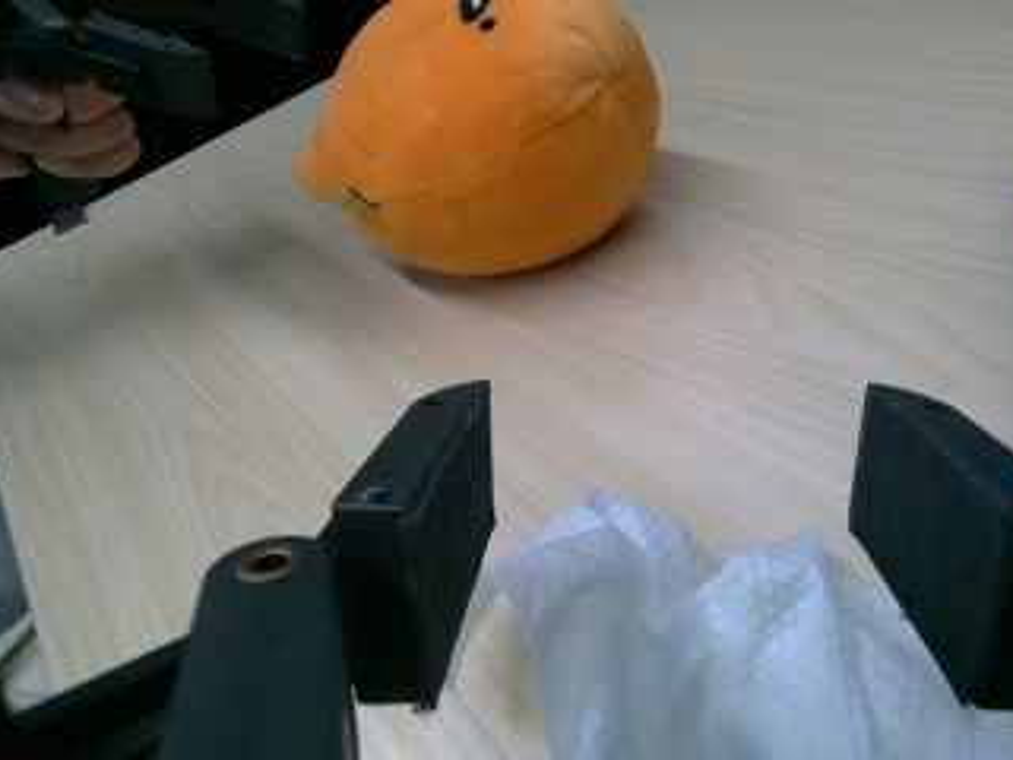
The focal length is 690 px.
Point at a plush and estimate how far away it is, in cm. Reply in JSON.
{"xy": [479, 150], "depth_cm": 23.5}
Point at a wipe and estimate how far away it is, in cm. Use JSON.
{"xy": [755, 657], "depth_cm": 14.1}
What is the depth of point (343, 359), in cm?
28.6
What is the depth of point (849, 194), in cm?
28.0
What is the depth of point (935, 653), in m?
0.08
